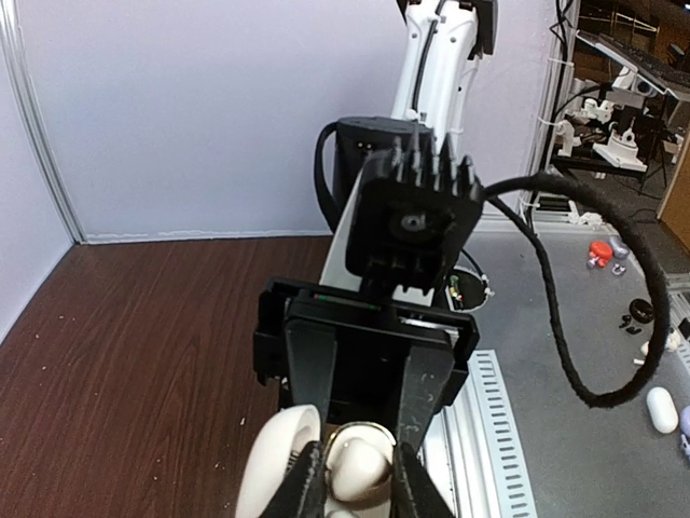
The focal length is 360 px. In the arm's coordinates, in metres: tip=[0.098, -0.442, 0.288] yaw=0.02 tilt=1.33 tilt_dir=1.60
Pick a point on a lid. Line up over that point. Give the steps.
Lid: pixel (273, 460)
Going straight down, the gripper lands at: (358, 458)
Error right in the picture ≈ -0.021 m
Error up in the picture ≈ -0.007 m
Picture right, in the arm's axes = (cos(yaw), sin(yaw)) = (cos(0.02), sin(0.02)) = (1.000, 0.020)
Picture up, in the arm's axes = (-sin(yaw), cos(yaw)) = (-0.020, 1.000)
Move = error right · picture right + error up · picture up = -0.021 · (1.000, 0.020) + (-0.007) · (-0.020, 1.000) = (-0.021, -0.007) m
Goal = tip + move = (0.098, -0.442) + (-0.021, -0.007) = (0.077, -0.449) m
Length of the move = √((-0.021)² + (-0.007)²) = 0.022 m
Lined up to begin with (within 0.02 m)? 0.022 ≥ 0.02, so no
